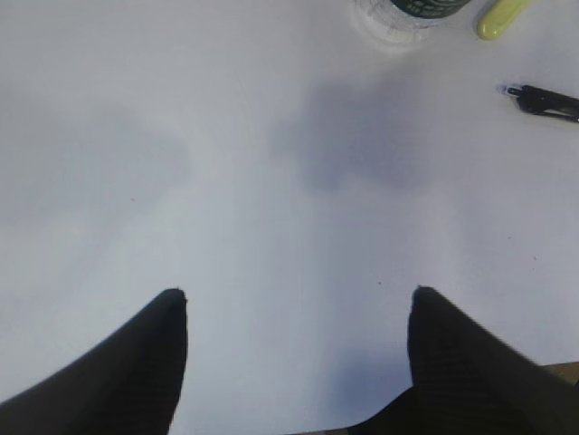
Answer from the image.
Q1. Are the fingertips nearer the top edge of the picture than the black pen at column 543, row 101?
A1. no

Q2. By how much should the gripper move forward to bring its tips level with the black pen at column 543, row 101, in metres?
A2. 0.186 m

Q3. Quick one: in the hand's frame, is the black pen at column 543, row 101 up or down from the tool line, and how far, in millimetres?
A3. 31 mm up

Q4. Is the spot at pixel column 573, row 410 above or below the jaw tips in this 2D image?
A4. below

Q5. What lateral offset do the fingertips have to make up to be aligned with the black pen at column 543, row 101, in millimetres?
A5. 156 mm right

